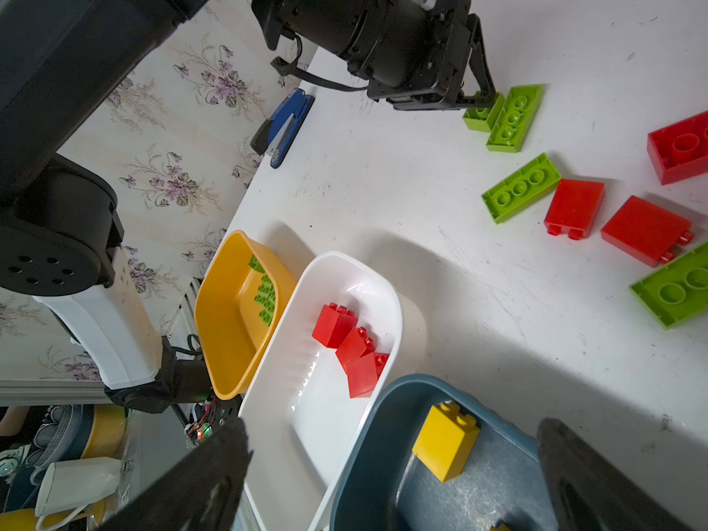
What distance lies between the yellow brick @ column 448, row 436 and the tips of the gripper? Answer: about 157 millimeters
how far to strafe and how far to raise or lower to aim at the lime green brick @ column 513, row 124 Answer: right by 127 millimeters / up by 69 millimeters
how far ahead along the gripper direction is the white tray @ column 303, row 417 Answer: about 191 millimeters
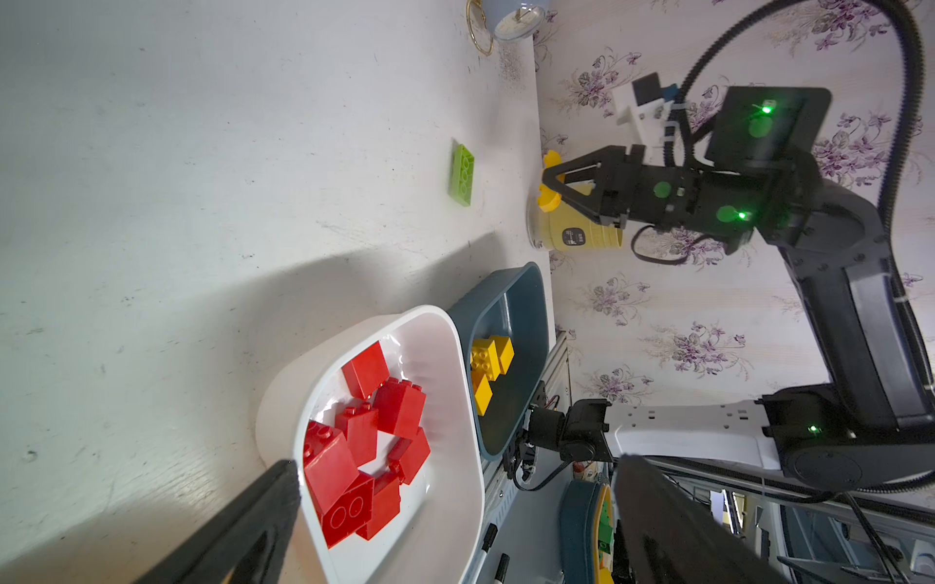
What distance lies between the yellow brick @ column 501, row 341 and the tips of the gripper? Answer: about 383 millimeters
